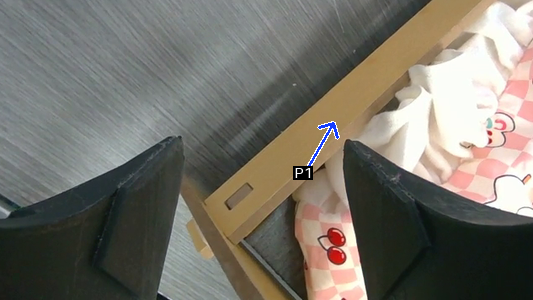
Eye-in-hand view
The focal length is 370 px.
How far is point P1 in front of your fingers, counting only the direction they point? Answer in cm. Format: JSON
{"answer_cm": 6.8}
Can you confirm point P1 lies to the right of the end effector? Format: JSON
{"answer": true}
